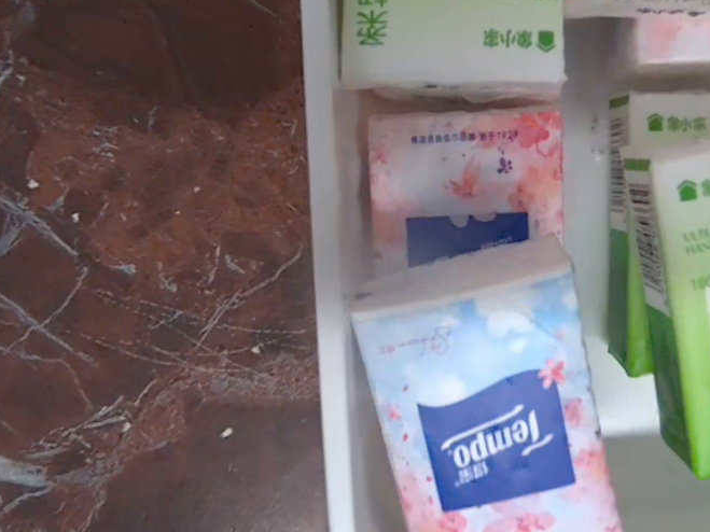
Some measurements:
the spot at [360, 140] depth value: 190 mm.
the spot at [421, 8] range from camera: 158 mm.
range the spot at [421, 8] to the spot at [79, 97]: 118 mm.
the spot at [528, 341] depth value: 164 mm.
